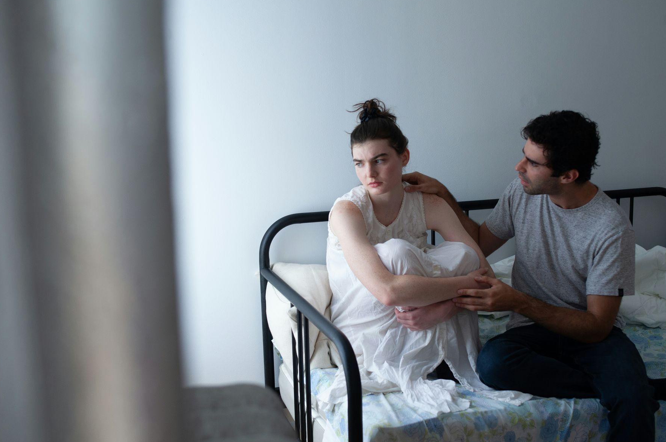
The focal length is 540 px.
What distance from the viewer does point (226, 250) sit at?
2061mm

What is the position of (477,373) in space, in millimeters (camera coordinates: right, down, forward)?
(425, 448, 1594)

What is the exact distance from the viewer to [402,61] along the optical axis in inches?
86.4

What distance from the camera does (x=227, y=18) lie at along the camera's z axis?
6.42 feet

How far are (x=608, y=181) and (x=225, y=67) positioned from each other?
1.85 metres

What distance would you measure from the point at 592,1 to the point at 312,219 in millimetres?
1634

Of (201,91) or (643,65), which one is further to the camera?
(643,65)

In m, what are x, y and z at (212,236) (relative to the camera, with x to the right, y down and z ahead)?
(-0.45, 0.06, 2.04)

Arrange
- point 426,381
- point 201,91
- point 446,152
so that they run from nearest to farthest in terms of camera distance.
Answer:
point 426,381, point 201,91, point 446,152

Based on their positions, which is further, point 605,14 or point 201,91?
point 605,14

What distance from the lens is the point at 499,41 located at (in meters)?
2.33

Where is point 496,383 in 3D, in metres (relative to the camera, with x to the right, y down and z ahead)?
(0.46, 0.45, 1.51)

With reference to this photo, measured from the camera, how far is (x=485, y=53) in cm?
232

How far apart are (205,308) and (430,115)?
3.91 ft

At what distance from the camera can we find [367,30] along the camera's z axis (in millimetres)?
2132

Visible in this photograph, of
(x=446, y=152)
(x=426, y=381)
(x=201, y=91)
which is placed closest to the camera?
(x=426, y=381)

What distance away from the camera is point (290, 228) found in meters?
2.14

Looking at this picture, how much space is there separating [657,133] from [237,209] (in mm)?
2059

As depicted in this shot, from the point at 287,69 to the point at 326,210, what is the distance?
0.56m

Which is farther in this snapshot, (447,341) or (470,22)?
(470,22)

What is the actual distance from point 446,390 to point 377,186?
636 mm

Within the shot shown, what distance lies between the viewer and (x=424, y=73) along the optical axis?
2.23 meters

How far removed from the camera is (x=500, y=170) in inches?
94.8
